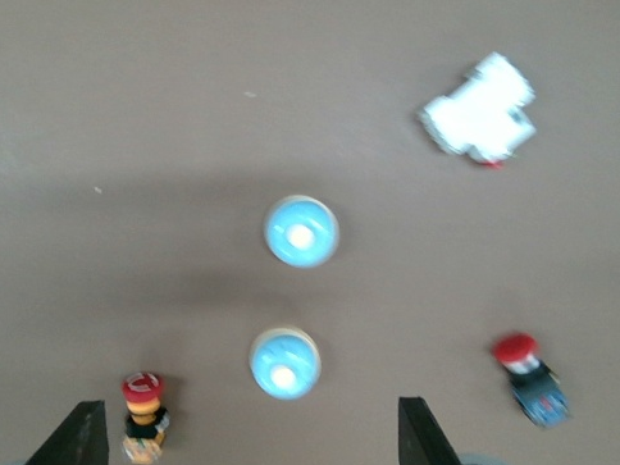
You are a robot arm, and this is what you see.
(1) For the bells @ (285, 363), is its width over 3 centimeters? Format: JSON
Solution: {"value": true}
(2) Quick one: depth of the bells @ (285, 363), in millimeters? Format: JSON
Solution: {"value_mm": 439}
